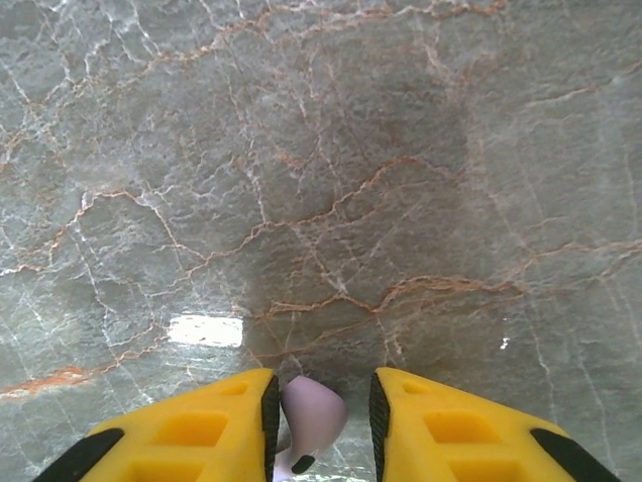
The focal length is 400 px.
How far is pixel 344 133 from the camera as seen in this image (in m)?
0.080

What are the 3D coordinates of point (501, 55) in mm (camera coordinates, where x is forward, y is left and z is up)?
(72, -33, 34)

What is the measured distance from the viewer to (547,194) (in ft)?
0.251

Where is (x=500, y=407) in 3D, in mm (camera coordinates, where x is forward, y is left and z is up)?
(70, -32, -30)

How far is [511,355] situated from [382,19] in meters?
0.074

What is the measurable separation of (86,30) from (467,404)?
0.354 feet

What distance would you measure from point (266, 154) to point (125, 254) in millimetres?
44

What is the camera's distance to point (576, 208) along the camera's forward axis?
0.250 ft

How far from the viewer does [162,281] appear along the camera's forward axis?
96mm

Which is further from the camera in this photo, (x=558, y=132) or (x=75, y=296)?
(x=75, y=296)

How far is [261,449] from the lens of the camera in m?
0.073

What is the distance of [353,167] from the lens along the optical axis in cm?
8.1

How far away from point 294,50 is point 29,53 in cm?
6.0

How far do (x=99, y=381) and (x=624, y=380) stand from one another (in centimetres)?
12.7

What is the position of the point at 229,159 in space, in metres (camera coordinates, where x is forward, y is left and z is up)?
(0.085, 0.020, 0.018)

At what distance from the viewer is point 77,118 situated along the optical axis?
0.089 meters

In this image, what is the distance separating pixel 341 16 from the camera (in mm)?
75

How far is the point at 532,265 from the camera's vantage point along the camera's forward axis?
8.0 cm

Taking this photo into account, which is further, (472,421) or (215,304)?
(215,304)

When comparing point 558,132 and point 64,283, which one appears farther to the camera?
point 64,283

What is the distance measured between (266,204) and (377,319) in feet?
0.117
